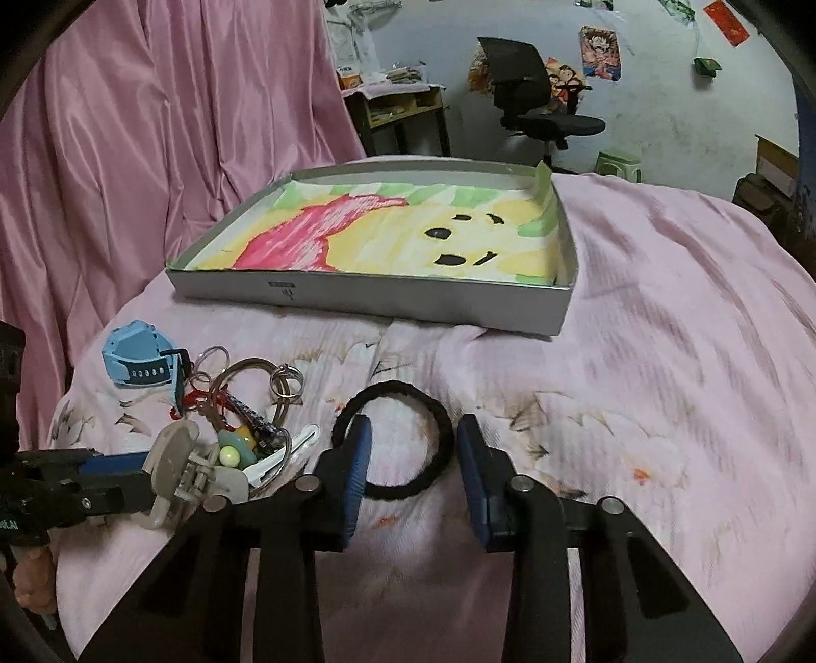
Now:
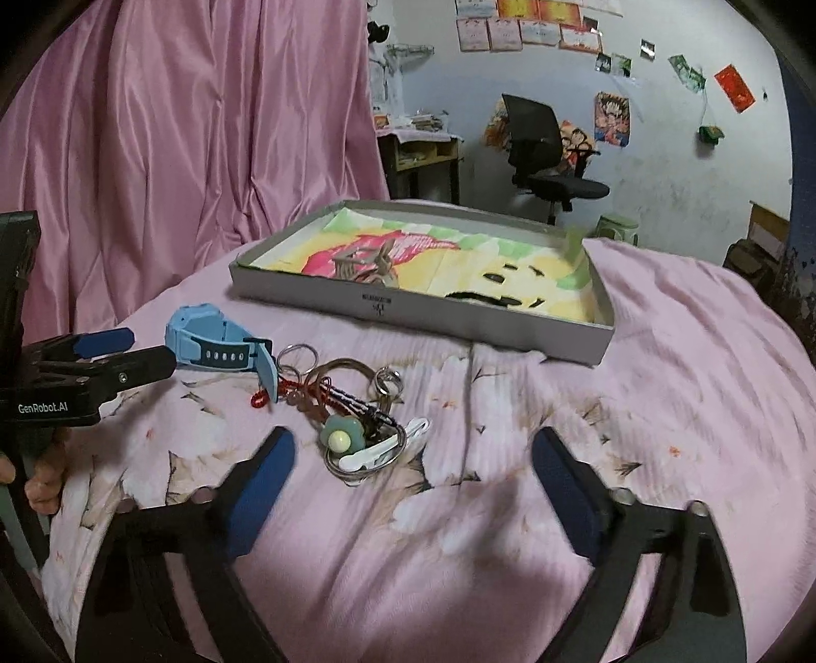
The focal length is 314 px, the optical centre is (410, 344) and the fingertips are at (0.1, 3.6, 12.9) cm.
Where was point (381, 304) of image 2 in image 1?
[288, 289]
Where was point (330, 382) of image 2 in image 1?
[228, 391]
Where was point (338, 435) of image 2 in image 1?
[226, 451]
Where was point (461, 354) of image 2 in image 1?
[372, 338]
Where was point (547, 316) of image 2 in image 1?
[479, 280]
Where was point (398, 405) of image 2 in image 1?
[297, 407]
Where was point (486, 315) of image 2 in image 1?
[401, 288]
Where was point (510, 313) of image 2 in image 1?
[431, 282]
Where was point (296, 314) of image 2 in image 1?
[223, 311]
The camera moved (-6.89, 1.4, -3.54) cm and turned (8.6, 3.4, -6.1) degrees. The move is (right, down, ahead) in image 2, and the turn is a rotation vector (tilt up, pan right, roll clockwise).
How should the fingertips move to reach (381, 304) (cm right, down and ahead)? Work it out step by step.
Match in image 1: (288, 289)
Lens distortion: small
Without the rotation = (288, 289) rotated by (-8.6, -3.4, 6.1) degrees = (273, 322)
Disparity in x = 273 - 381 = -108 px
Pixels from centre = 273 - 410 = -137 px
Depth = (focal length · move right - pixels from centre · move ahead) / disparity = (314 · (-6.89) - (-137) · (-3.54)) / (-108) = (-2163.46 - 484.98) / (-108) = -2648.44 / (-108) = 24.5 cm
Right of the camera = (x - centre x) · depth / focal length = (381 - 410) · 24.5 / 314 = -2.3 cm
Down from the camera = (y - centre y) · depth / focal length = (304 - 344) · 24.5 / 314 = -3.1 cm
Offset = (right, down, depth) - fingertips = (-2.3, -3.1, 24.5) - (0.1, 3.6, 12.9) = (-2.4, -6.7, 11.6) cm
Is that point where the fingertips would close? no
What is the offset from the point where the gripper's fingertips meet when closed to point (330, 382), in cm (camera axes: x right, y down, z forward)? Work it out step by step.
Match in image 1: (228, 391)
Lens distortion: too large to triangulate
Depth by eye ≈ 18.3 cm
Right of the camera ≈ -4.8 cm
Down from the camera ≈ 2.3 cm
Offset = (right, down, depth) - fingertips = (-4.8, 2.3, 18.3) - (0.1, 3.6, 12.9) = (-4.9, -1.3, 5.4) cm
Is that point where the fingertips would close? no
